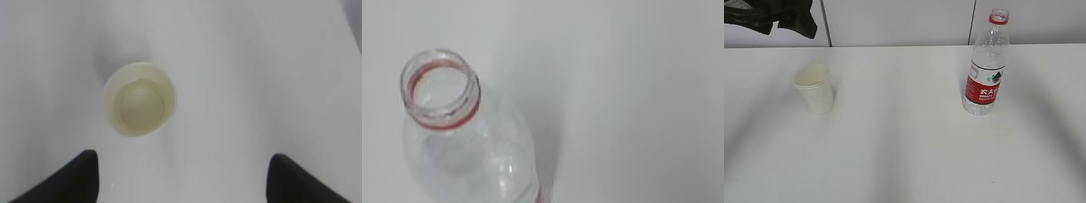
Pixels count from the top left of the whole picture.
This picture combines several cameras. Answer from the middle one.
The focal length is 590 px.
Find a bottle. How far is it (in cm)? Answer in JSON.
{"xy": [474, 157], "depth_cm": 28.8}
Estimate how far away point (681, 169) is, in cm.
44.0
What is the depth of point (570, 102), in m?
0.467
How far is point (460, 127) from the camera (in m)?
0.270
